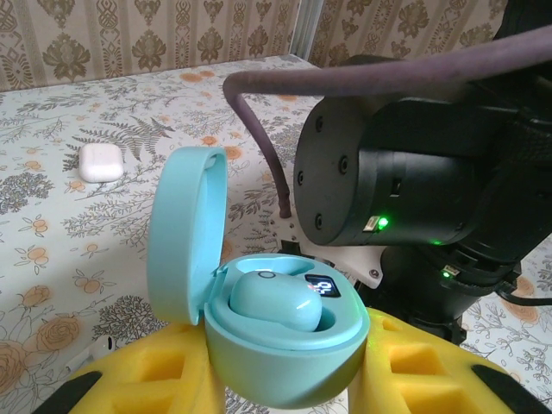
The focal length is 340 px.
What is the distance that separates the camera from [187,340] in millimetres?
72

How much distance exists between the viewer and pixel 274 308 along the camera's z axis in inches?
2.78

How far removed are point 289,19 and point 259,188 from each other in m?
0.606

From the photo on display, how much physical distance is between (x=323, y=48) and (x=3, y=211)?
0.790 m

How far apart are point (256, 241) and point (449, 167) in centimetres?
25.8

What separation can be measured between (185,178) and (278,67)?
762 mm

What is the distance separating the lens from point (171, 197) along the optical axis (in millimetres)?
63

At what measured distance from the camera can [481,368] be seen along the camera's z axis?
6.2cm

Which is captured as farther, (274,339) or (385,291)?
(385,291)

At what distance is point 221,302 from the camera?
0.249 feet

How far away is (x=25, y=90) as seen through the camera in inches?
18.59

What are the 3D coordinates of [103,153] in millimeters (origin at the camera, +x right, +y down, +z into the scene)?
(-197, -60, 375)

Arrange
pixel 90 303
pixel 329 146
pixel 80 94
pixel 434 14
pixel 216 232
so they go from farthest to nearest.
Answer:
1. pixel 434 14
2. pixel 80 94
3. pixel 90 303
4. pixel 329 146
5. pixel 216 232

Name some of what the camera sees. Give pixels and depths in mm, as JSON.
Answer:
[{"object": "teal charging case", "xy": [289, 358], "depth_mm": 62}]

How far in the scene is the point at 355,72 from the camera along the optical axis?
0.266 feet

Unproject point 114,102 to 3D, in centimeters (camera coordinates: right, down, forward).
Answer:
(-24.7, -15.8, 50.1)

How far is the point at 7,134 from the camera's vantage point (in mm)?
395

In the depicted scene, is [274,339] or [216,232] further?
[216,232]
